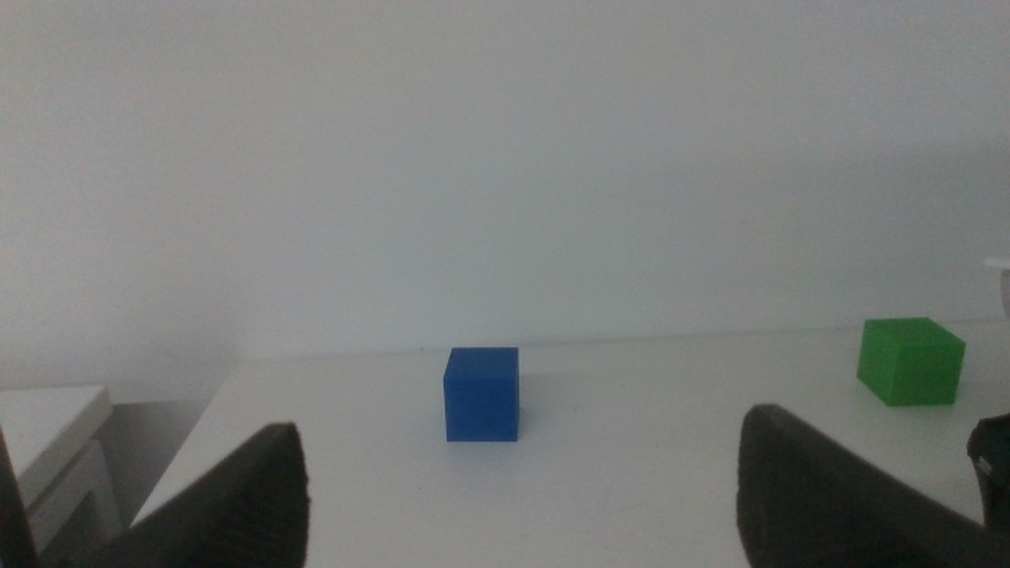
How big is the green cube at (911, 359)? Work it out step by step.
Actual size ≈ 7.0 cm
Opposite edges: (911, 317), (911, 406)
Size in the image = 406 − 317 = 89 px
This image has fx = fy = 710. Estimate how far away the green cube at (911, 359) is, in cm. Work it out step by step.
Distance from the camera = focal length × actual size ÷ size in the image = 710 × 7.0 ÷ 89 = 55.8 cm
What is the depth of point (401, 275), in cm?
64.5
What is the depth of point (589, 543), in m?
0.41
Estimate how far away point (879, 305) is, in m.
0.67
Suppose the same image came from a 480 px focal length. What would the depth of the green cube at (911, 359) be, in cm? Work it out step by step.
Distance from the camera = focal length × actual size ÷ size in the image = 480 × 7.0 ÷ 89 = 37.8 cm
